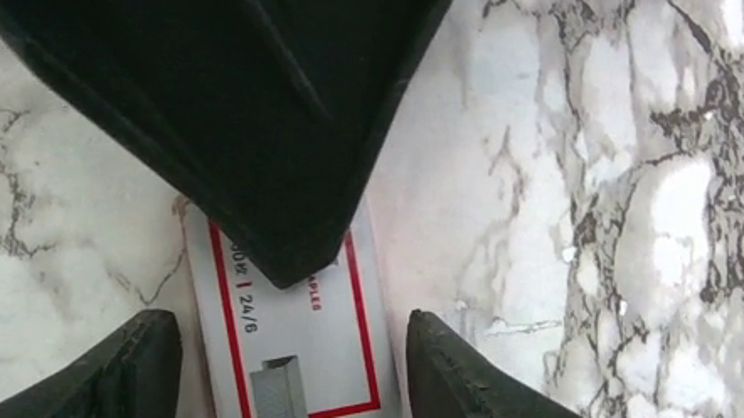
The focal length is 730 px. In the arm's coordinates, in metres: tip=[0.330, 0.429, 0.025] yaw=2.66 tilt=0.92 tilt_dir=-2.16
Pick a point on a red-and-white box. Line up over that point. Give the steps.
Red-and-white box: at (308, 405)
Going straight down, the gripper lands at: (289, 325)
Error right in the image ≈ 0.004 m
Error up in the image ≈ -0.016 m
Image right, in the arm's axes = (cos(yaw), sin(yaw)) = (cos(2.66), sin(2.66)) = (-0.886, 0.463)
Image up, in the arm's axes = (-sin(yaw), cos(yaw)) = (-0.463, -0.886)
Move = error right · image right + error up · image up = 0.004 · (-0.886, 0.463) + (-0.016) · (-0.463, -0.886) = (0.004, 0.016) m
Goal = tip + move = (0.330, 0.429) + (0.004, 0.016) = (0.334, 0.445) m
Distance to move = √(0.004² + 0.016²) = 0.016 m
Lined up before the move (within 0.02 m)? 0.016 < 0.02, so yes
